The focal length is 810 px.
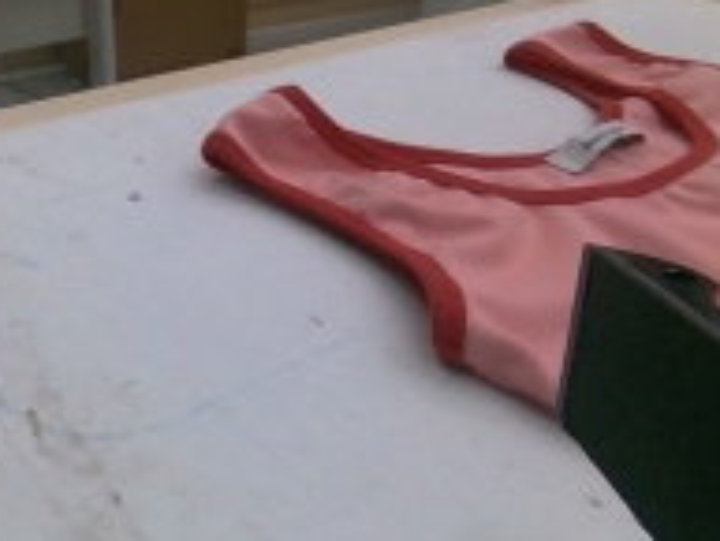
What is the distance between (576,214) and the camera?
0.312m

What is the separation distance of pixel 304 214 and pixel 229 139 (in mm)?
44

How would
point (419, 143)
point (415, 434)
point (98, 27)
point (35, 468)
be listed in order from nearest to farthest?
point (35, 468) → point (415, 434) → point (419, 143) → point (98, 27)

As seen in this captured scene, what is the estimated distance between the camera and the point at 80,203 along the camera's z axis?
289 millimetres

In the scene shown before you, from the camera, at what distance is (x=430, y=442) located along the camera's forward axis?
20.1 cm

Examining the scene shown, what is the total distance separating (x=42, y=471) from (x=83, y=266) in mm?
92

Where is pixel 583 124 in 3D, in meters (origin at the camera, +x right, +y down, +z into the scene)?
(0.101, -0.067, 0.405)

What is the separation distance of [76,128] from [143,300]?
0.487 ft

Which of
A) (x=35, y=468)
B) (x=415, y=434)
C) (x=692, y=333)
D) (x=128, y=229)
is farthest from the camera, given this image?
(x=128, y=229)

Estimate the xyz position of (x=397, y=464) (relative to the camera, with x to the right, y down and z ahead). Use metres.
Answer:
(0.008, 0.045, 0.192)

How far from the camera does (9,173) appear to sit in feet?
1.004

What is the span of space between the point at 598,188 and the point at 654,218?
2.3 cm

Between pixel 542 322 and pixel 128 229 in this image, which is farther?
pixel 128 229

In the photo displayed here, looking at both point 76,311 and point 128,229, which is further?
point 128,229

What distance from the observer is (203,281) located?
252mm

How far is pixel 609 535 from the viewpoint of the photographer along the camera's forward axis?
18.3 centimetres

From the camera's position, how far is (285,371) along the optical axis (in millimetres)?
217

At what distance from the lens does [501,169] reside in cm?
34.5

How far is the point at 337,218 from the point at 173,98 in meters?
0.156

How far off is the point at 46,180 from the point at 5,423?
142 mm

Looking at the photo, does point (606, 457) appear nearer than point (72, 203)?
Yes

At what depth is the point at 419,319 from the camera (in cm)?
24.7

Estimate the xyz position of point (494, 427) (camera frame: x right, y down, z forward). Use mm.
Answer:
(32, 39, 208)
